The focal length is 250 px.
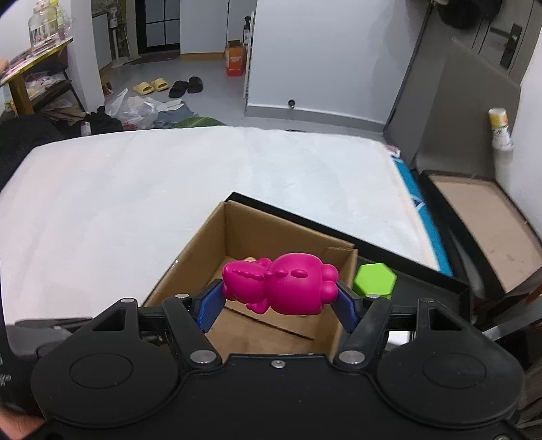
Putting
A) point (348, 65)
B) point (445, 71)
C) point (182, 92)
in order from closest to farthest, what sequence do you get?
point (445, 71)
point (348, 65)
point (182, 92)

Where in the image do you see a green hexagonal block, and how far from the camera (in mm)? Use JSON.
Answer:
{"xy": [374, 281], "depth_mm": 275}

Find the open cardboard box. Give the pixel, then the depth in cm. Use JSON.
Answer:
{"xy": [207, 243], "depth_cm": 26.3}

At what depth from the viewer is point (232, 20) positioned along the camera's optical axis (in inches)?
69.32

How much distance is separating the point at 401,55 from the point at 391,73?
0.140 meters

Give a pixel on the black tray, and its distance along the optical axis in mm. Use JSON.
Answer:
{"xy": [423, 270], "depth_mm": 321}

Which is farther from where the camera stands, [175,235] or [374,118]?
[374,118]

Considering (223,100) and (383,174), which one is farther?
(223,100)

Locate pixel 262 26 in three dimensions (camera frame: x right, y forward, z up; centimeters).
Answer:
(-8.1, 100.2, 100.4)

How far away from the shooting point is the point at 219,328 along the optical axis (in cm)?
26.3

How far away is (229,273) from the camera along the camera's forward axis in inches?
4.67

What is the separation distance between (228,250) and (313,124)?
1343 millimetres

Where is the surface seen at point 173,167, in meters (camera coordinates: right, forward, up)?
(-0.192, 0.432, 0.103)

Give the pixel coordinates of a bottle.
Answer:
(500, 130)

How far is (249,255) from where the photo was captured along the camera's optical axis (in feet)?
1.001

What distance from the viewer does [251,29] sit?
1059mm

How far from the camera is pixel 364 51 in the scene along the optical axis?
3.585 ft

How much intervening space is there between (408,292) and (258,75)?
1.339m

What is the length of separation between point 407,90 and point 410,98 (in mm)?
69

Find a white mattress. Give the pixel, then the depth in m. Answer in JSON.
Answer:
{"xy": [136, 189], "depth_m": 0.391}

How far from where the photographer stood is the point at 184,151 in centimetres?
46.3

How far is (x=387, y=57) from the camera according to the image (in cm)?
110.2
